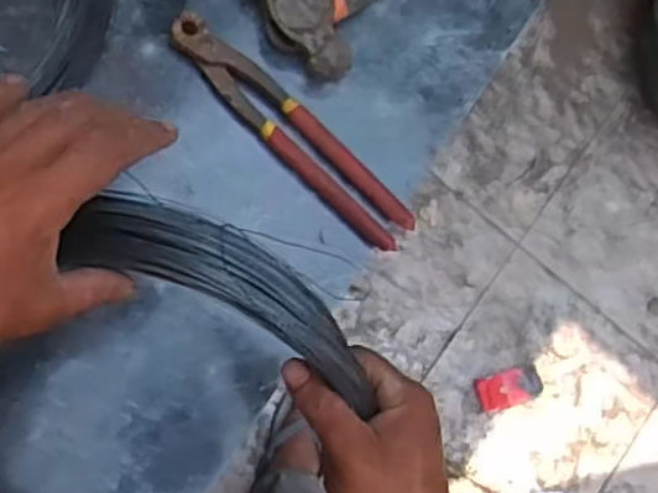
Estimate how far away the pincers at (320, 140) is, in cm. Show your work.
Opposite edges: (173, 21), (397, 247)
True span ≈ 23.0 cm
Span in pixels = √((397 − 173)² + (247 − 21)²) = 318 px
Focal length ≈ 810 px
Distance from the camera = focal length × true span / span in pixels = 810 × 23.0 / 318 = 58.6 cm
